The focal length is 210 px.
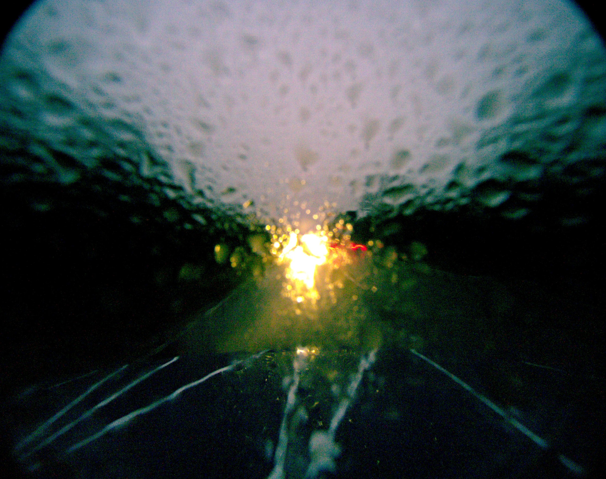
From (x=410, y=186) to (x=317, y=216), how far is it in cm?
2153

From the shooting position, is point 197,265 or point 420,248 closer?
point 197,265

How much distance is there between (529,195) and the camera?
396 inches

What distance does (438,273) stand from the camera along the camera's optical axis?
937 centimetres

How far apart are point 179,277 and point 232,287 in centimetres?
1005

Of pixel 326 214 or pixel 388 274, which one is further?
pixel 326 214

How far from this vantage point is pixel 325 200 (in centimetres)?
1787

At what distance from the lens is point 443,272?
30.4ft

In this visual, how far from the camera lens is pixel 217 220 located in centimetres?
2420

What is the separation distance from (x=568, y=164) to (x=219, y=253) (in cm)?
2204

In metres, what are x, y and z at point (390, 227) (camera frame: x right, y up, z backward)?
(10.26, 1.71, -25.38)

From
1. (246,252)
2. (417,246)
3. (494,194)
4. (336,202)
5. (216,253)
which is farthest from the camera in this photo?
(246,252)

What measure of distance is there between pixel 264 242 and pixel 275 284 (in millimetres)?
26531

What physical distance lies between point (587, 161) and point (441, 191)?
11.2 m

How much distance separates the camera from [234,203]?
120 feet

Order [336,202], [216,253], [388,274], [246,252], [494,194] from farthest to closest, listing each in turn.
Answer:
[246,252] > [336,202] > [216,253] > [494,194] > [388,274]

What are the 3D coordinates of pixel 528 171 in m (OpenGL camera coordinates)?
(10.53, 3.30, -9.98)

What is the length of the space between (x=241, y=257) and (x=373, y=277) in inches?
590

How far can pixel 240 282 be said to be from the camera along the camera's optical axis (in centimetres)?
866

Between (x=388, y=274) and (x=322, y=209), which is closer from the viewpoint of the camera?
(x=388, y=274)

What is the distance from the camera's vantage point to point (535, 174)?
1155cm

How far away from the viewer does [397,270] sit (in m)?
10.3

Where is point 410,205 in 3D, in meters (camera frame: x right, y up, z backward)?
(10.95, 3.69, -21.88)
